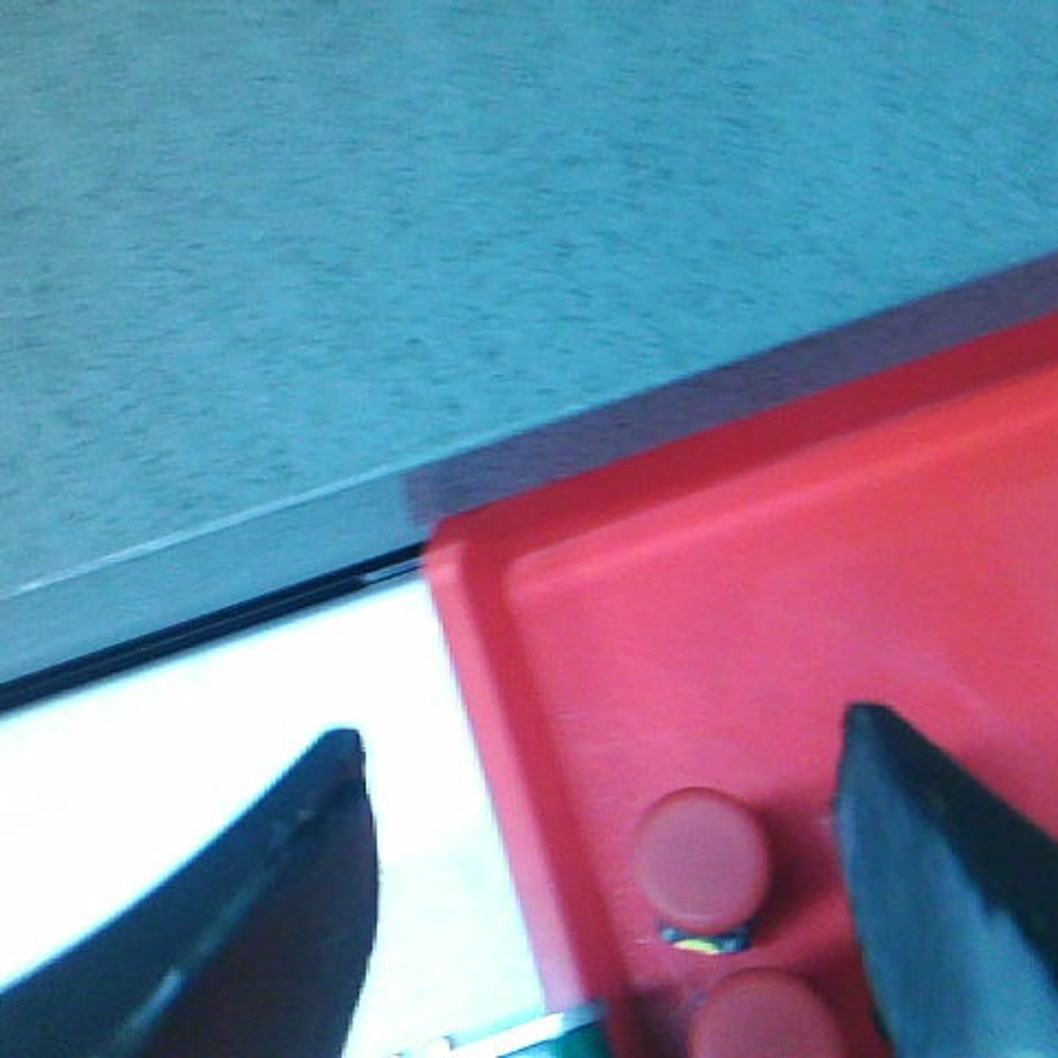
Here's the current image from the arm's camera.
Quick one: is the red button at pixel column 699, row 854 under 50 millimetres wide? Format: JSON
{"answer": true}

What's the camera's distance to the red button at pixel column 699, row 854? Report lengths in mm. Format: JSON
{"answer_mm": 294}

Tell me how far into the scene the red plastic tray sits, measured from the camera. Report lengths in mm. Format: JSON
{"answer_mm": 398}

